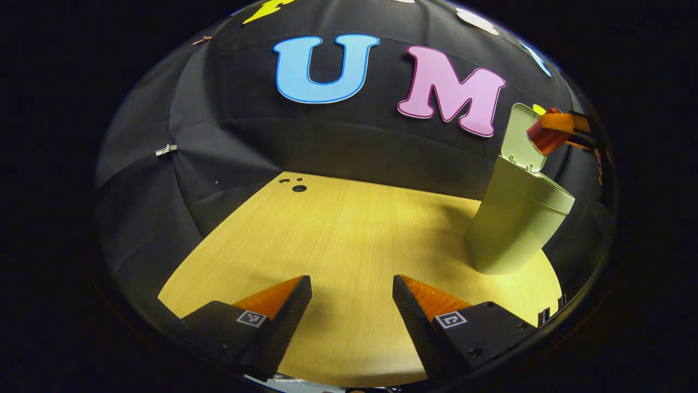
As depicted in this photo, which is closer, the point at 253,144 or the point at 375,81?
the point at 375,81

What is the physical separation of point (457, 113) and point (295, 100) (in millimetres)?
526

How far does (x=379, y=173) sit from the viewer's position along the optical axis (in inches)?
25.08

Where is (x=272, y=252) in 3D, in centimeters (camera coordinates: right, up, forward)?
(-17.1, -12.9, 34.7)

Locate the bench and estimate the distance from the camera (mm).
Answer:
[338,228], 450 mm

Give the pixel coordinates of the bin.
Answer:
(515,218)

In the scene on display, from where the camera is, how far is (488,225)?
318 mm

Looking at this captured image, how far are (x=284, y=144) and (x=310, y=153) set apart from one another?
10.9 centimetres

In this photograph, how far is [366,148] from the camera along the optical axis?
573 millimetres

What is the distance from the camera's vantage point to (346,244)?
1.320ft

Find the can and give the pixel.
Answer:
[545,137]

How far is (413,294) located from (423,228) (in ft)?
1.348

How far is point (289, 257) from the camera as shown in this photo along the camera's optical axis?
13.49 inches

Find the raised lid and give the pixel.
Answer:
(522,137)

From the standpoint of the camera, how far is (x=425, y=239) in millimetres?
436

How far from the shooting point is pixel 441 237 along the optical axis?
44.6cm

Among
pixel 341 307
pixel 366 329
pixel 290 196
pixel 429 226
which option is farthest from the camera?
pixel 290 196

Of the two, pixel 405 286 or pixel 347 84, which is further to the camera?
pixel 347 84

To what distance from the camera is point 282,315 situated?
0.080 meters

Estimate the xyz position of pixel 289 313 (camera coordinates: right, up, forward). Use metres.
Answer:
(-0.040, -0.083, 0.088)

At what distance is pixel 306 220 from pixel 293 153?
32.7 centimetres
